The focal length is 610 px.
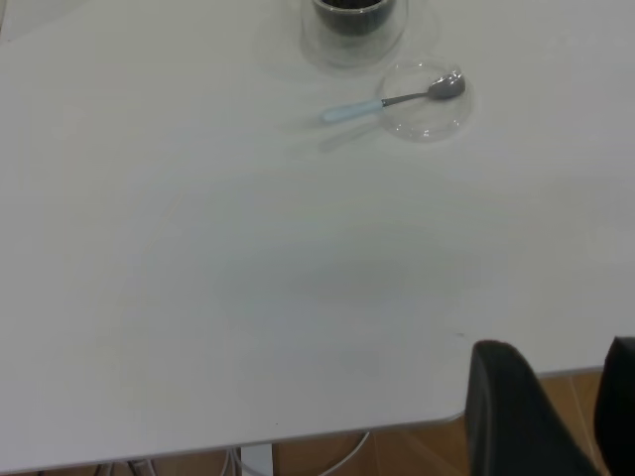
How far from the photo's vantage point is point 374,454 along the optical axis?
1.252 m

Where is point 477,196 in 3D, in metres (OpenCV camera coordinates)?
(0.129, -0.041, 0.513)

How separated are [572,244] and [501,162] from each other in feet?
0.304

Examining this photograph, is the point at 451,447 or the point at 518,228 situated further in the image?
the point at 451,447

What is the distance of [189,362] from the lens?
473 mm

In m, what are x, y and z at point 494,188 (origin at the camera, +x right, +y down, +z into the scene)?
(0.144, -0.047, 0.515)

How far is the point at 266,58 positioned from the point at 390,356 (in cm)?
32.1

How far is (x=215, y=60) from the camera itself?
603 mm

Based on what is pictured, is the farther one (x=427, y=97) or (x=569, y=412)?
(x=569, y=412)

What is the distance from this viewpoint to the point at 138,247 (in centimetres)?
52.1

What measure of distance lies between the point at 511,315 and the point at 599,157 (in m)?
0.166

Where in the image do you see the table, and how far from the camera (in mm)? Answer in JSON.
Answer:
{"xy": [249, 297], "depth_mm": 492}

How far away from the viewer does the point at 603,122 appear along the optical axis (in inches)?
21.01

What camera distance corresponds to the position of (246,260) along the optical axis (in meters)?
0.507

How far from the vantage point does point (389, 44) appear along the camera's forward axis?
583 mm

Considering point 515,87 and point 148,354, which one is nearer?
point 148,354

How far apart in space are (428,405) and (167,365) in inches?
7.90

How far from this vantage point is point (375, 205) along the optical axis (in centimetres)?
51.8
